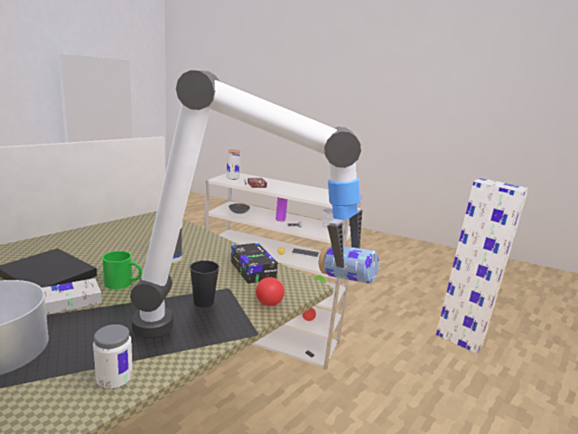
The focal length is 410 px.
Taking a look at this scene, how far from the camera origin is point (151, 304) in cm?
95.9

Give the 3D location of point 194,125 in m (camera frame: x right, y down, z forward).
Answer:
(-0.192, -0.187, 0.834)

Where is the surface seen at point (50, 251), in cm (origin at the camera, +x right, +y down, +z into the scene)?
(-75.9, 11.0, 130.1)

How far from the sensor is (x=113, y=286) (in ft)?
3.848

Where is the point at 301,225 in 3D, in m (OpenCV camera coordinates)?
(0.059, 0.042, 1.997)

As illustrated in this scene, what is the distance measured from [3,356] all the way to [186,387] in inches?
46.89

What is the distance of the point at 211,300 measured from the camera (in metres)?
1.135

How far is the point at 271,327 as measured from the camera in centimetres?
109.2

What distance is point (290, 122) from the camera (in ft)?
2.726

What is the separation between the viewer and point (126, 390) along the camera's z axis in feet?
2.706

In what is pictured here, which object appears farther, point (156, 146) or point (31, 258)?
point (156, 146)

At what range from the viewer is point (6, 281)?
3.133ft

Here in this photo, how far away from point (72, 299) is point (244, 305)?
446 millimetres

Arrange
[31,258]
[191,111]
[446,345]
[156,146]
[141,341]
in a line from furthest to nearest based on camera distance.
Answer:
[446,345] > [156,146] > [31,258] > [141,341] > [191,111]

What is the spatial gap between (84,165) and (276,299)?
92.2cm

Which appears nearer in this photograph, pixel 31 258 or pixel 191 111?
pixel 191 111

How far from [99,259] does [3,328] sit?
54.8cm

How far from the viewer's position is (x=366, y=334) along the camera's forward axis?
242.3cm

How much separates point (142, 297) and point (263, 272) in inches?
16.72

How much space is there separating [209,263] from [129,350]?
14.56 inches

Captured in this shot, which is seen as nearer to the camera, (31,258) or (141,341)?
(141,341)

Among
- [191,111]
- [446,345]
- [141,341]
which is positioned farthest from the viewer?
[446,345]

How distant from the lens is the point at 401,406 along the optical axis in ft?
6.250
